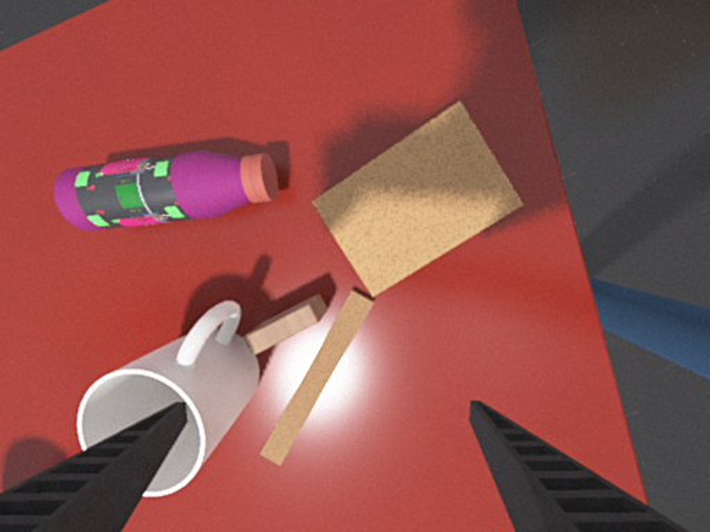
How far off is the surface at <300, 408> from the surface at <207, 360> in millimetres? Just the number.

83

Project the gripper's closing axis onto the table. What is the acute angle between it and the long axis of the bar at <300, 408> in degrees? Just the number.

61

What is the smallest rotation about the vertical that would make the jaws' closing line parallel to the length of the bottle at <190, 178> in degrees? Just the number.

5

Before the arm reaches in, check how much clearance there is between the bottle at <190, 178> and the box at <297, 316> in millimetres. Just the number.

70

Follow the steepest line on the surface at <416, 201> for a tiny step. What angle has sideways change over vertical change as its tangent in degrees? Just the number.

90

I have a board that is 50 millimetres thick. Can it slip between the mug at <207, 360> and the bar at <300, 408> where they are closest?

Nope

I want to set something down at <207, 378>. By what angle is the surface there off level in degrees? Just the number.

89

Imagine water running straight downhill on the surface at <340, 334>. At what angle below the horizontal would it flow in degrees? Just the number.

0

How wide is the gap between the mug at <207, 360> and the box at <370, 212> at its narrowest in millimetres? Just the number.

76

